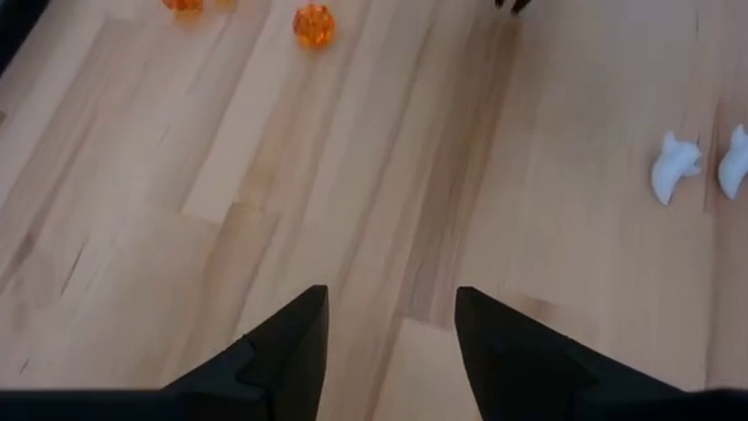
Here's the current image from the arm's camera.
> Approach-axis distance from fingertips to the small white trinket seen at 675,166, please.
10.7 centimetres from the fingertips.
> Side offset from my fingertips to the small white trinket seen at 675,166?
Probably 14.4 centimetres to the right.
